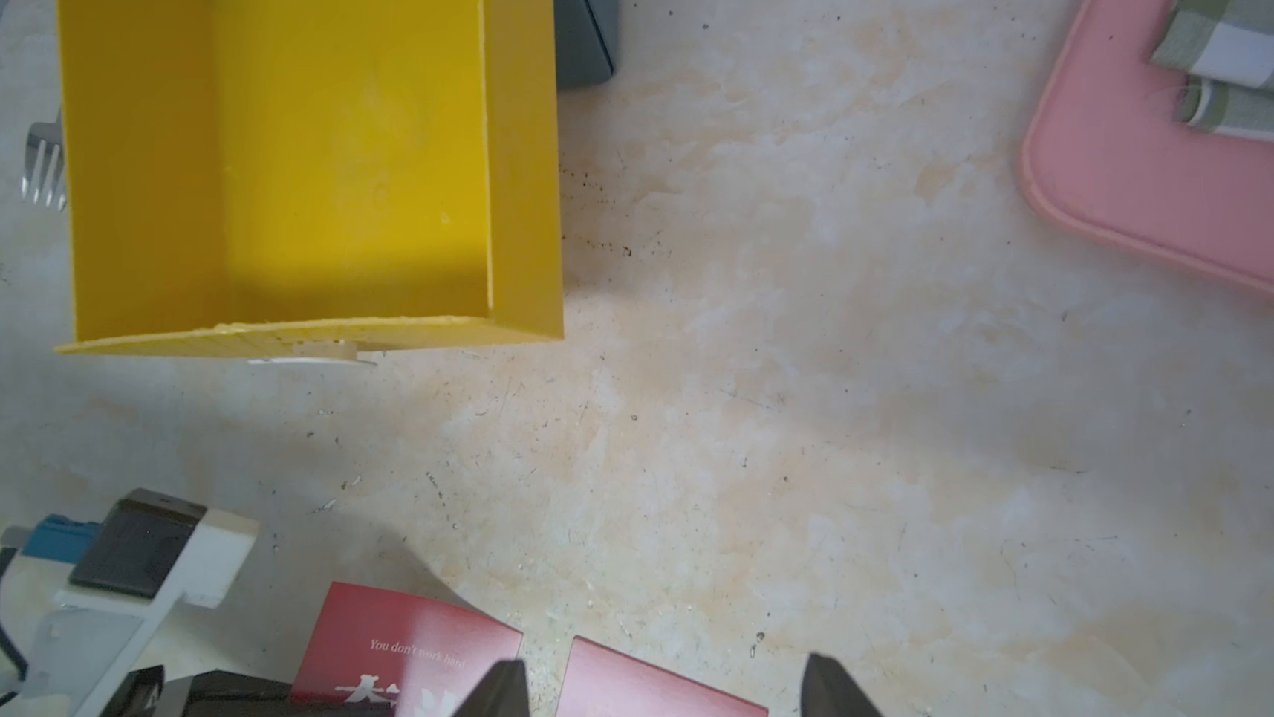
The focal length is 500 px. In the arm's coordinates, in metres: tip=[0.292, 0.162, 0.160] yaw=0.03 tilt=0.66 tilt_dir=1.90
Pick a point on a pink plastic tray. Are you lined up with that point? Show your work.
Pink plastic tray: at (1171, 192)
Going straight down, the gripper lands at: (741, 553)
Gap right in the picture ≈ 0.185 m
Gap up in the picture ≈ 0.148 m
Picture right, in the arm's axes = (cos(yaw), sin(yaw)) = (cos(0.03), sin(0.03)) = (1.000, 0.030)
Picture up, in the arm's axes = (-sin(yaw), cos(yaw)) = (-0.030, 1.000)
Move = gap right × picture right + gap up × picture up = 0.185 × (1.000, 0.030) + 0.148 × (-0.030, 1.000) = (0.181, 0.154) m
New position = tip + move = (0.292, 0.162) + (0.181, 0.154) = (0.473, 0.316) m
Length of the move = √(0.181² + 0.154²) = 0.238 m
Lined up (within 0.02 m)? 0.238 ≥ 0.02, so no
